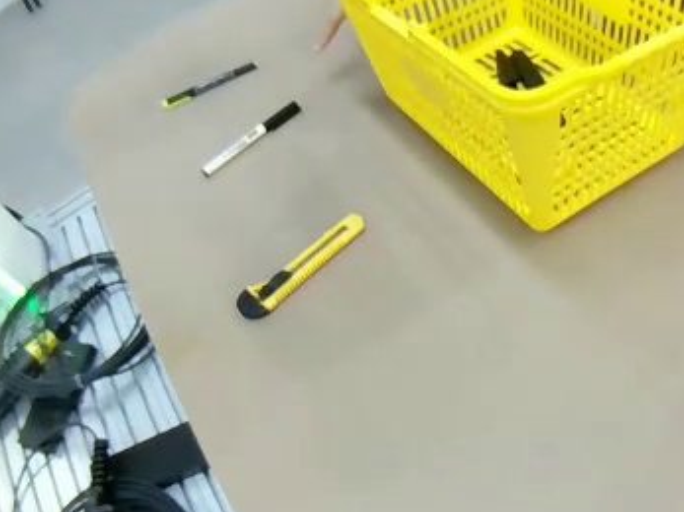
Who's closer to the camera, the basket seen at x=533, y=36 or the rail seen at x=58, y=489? rail
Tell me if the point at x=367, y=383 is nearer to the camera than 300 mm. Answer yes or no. no
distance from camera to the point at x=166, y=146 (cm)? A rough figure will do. 92
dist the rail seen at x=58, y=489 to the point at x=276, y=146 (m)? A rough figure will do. 0.45
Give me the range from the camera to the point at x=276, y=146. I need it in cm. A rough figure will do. 83
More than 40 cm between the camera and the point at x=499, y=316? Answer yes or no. yes
